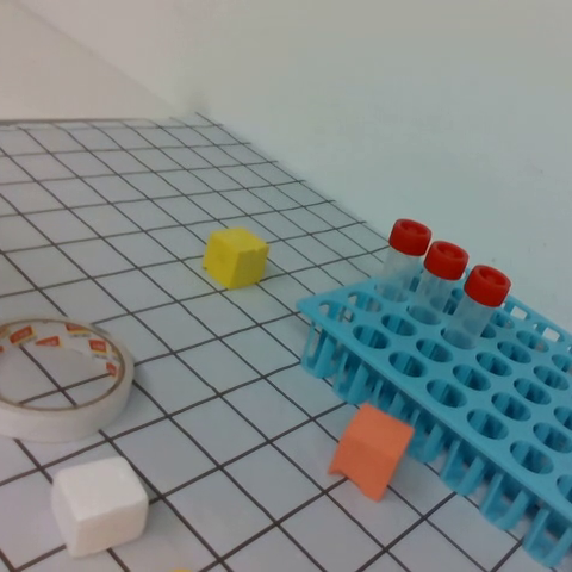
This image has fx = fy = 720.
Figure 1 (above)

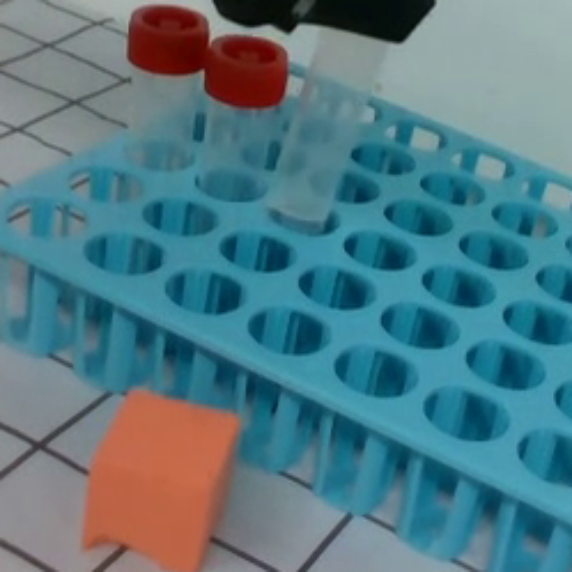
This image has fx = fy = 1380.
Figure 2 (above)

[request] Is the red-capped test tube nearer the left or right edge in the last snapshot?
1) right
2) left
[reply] 2
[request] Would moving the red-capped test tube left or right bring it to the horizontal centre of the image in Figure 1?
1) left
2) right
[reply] 1
